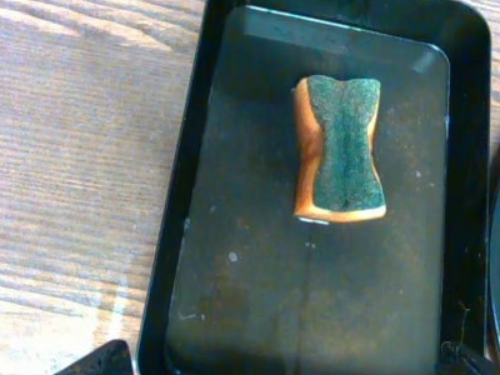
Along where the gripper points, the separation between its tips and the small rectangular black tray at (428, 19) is 24.7 cm.
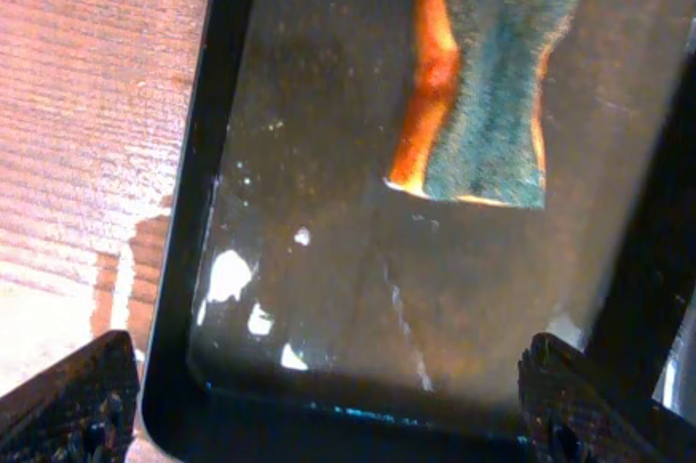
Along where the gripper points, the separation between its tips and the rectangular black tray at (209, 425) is 6.9 cm.
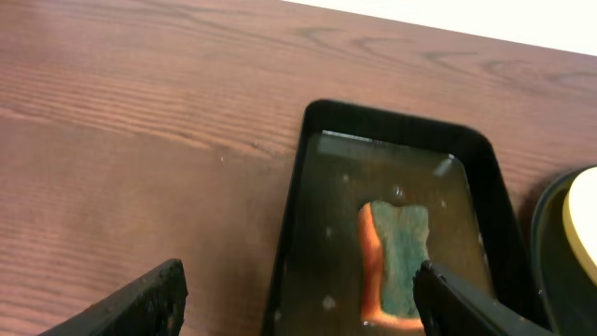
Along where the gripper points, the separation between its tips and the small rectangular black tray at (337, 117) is 23.3 cm.
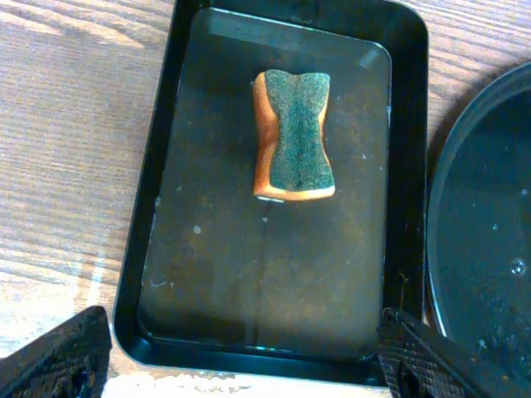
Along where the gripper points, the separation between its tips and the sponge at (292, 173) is 15.5 cm.
